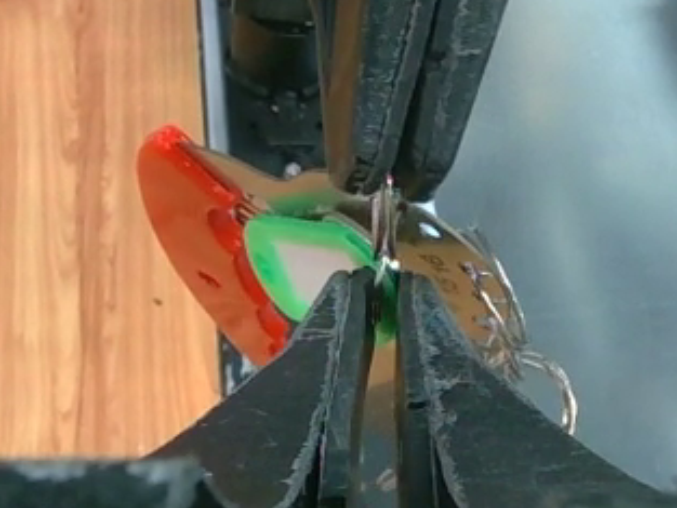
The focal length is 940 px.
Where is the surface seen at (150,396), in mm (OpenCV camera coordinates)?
(-92, 70, 475)

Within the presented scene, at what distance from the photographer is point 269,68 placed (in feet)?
1.794

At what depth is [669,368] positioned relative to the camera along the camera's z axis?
0.525m

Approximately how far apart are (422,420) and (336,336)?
0.085 ft

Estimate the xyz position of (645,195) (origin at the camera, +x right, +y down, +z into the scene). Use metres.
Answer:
(0.196, -0.038, 0.585)

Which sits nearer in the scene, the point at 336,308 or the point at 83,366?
the point at 336,308

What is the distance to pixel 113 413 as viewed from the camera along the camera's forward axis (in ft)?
1.535

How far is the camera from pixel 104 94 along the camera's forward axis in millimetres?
564

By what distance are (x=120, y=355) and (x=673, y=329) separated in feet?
1.015

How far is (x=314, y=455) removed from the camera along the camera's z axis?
0.084m

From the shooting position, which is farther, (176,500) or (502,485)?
(502,485)

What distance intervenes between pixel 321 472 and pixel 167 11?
560 millimetres

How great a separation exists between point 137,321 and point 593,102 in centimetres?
33.3

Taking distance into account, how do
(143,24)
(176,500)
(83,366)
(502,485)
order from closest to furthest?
(176,500) → (502,485) → (83,366) → (143,24)

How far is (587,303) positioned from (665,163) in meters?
0.130

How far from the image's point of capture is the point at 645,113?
0.621 m

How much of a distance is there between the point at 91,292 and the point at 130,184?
7.1cm

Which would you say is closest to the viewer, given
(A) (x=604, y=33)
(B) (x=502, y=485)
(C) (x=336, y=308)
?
(B) (x=502, y=485)

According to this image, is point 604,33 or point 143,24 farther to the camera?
point 604,33

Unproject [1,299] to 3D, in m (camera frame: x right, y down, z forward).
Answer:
(-0.171, 0.022, 0.489)

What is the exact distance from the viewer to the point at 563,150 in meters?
0.595

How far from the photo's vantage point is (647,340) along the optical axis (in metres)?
0.532

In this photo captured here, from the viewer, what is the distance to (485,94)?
1.993ft
